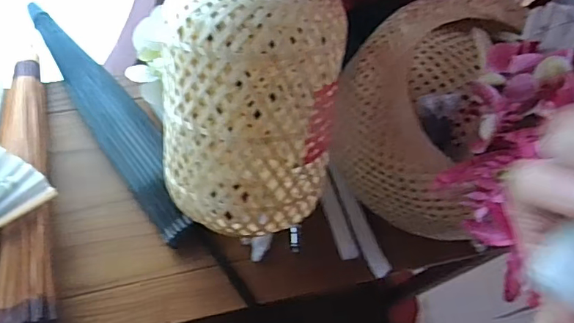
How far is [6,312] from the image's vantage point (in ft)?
1.70

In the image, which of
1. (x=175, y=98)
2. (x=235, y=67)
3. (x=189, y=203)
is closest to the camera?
(x=235, y=67)

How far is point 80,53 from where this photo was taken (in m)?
0.72

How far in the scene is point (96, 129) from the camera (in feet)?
2.24

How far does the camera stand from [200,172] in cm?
52.1

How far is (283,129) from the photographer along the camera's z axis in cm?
48.8

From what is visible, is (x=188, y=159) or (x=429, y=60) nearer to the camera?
(x=188, y=159)

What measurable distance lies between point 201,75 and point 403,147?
245 mm

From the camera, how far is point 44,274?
0.55m

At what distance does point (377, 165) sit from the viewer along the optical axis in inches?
23.68

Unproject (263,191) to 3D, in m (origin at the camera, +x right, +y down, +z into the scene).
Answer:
(-0.026, 0.031, 0.526)

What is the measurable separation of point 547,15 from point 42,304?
63.4 centimetres

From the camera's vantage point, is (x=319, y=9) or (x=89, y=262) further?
(x=89, y=262)

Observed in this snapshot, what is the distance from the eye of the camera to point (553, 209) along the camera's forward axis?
20.6 centimetres

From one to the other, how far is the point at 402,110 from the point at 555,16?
0.615 ft

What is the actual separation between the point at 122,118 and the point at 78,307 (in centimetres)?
25.9

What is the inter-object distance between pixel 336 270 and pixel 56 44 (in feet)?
1.74

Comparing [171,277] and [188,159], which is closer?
[188,159]

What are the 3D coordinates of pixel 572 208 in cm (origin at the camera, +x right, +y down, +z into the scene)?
(10.1, 1.6, 19.9)

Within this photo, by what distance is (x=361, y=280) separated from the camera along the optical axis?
2.257 feet

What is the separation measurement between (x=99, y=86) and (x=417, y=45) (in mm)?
435

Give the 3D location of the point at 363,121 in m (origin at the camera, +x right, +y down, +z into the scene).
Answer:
(0.086, -0.048, 0.599)

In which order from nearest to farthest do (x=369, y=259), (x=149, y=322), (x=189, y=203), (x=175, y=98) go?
(x=175, y=98)
(x=189, y=203)
(x=149, y=322)
(x=369, y=259)
